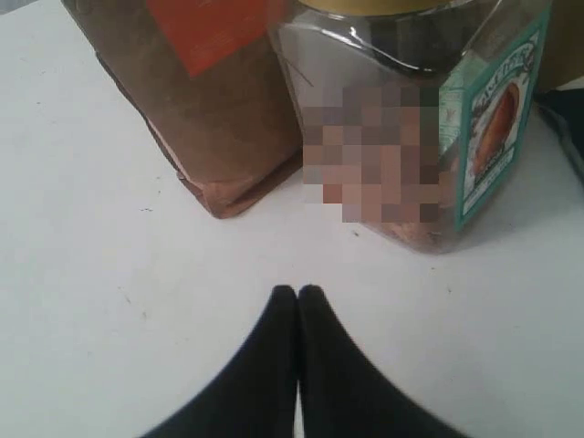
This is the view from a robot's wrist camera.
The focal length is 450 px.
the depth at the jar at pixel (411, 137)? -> Looks like 17.8cm.
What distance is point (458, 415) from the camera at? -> Close to 19.0cm.
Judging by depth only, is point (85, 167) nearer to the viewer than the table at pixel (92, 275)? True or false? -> False.
